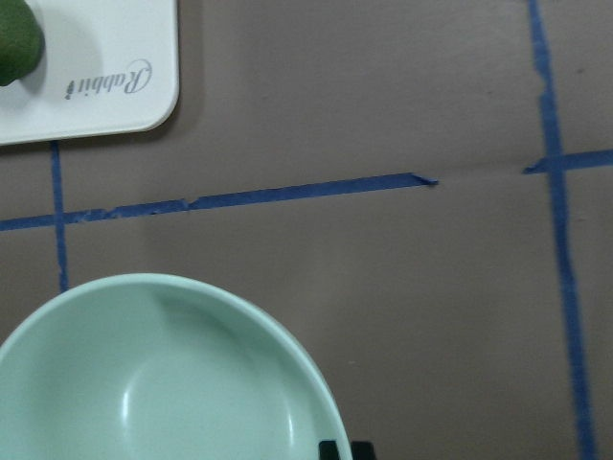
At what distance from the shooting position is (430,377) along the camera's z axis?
0.306 meters

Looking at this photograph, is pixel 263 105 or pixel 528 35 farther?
pixel 263 105

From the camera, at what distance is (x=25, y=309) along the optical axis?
40.6cm

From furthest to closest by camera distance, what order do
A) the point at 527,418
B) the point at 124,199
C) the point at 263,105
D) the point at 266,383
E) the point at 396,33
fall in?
the point at 124,199, the point at 263,105, the point at 396,33, the point at 527,418, the point at 266,383

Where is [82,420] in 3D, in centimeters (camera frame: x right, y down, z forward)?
(-9.7, 8.3, 19.1)

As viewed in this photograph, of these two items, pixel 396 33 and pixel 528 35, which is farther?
pixel 396 33

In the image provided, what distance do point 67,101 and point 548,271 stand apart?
0.406 meters

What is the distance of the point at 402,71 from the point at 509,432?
25.6 cm

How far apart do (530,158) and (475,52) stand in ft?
0.266

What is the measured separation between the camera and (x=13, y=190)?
1.350ft

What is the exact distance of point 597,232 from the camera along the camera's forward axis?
27.9cm

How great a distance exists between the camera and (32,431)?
7.20 inches

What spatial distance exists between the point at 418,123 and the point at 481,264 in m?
0.106

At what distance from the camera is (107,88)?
378 mm

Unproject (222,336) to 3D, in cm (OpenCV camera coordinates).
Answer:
(-3.6, 4.6, 18.8)

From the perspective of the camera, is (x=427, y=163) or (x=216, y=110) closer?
(x=427, y=163)

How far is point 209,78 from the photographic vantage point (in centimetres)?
35.7

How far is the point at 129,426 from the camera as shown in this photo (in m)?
0.194

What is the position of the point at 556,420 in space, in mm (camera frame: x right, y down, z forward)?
(160, 123, 284)

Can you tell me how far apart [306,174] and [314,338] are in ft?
0.402

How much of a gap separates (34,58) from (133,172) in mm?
138

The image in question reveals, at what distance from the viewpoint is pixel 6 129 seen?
40.9cm

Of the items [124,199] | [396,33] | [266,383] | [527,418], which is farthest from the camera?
[124,199]
